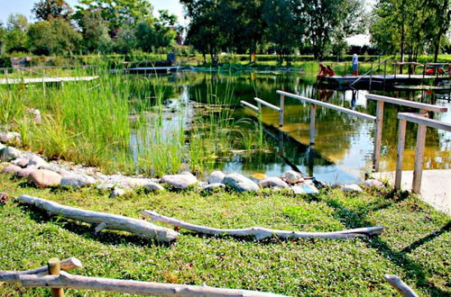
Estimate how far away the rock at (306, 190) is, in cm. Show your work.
Edge pixels: (291, 189), (317, 189)
Physical span ≈ 27.3 cm
Apparent span = 317 − 291 = 26 px
Focal length ≈ 410 px
Depth = focal length × physical span / apparent span = 410 × 27.3 / 26 = 430.5 cm
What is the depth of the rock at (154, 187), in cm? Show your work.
Edge pixels: (143, 187), (163, 187)
Physical span ≈ 21.2 cm
Apparent span = 163 − 143 = 20 px
Depth = focal length × physical span / apparent span = 410 × 21.2 / 20 = 434.6 cm
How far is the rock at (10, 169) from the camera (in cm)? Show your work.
Edge pixels: (3, 168), (20, 169)
Physical span ≈ 20.2 cm
Apparent span = √((20 − 3)² + (169 − 168)²) = 17 px
Depth = focal length × physical span / apparent span = 410 × 20.2 / 17 = 487.2 cm
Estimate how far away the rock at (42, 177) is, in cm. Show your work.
Edge pixels: (27, 178), (61, 178)
Physical span ≈ 36.8 cm
Apparent span = 61 − 27 = 34 px
Depth = focal length × physical span / apparent span = 410 × 36.8 / 34 = 443.8 cm
